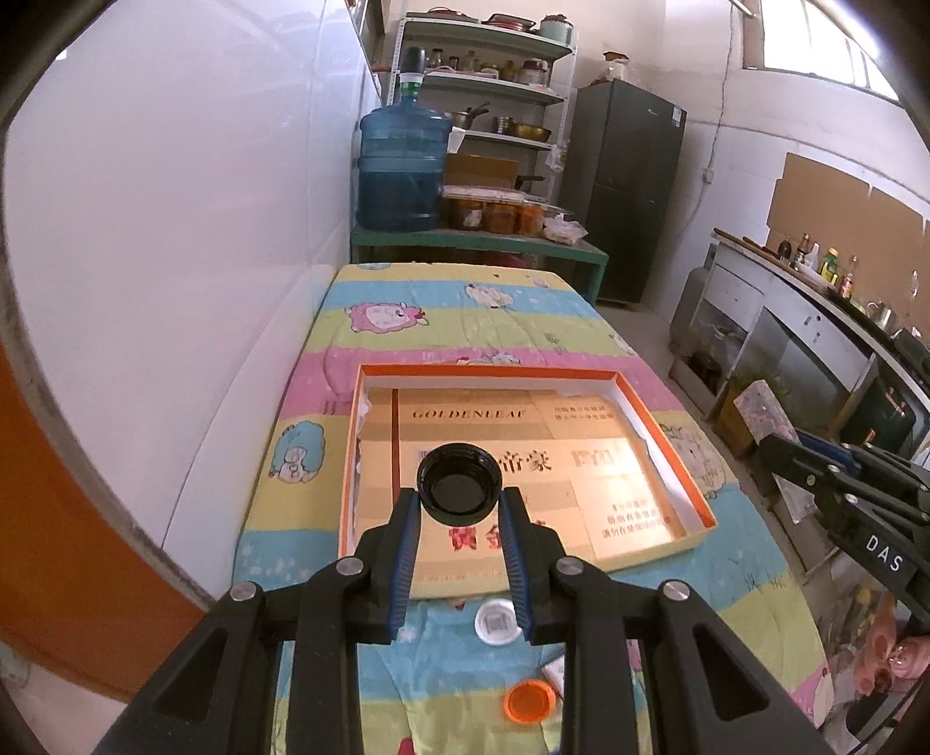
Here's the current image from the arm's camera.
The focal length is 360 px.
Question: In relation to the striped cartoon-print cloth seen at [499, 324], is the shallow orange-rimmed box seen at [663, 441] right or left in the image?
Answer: right

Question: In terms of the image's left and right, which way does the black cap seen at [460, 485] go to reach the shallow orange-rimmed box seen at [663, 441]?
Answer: right

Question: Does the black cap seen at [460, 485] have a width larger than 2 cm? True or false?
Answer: true

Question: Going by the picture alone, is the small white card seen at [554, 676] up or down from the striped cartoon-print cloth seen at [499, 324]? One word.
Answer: down

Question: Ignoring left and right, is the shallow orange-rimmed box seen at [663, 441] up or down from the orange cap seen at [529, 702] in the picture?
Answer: up

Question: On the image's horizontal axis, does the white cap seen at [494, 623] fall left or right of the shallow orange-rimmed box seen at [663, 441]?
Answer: left

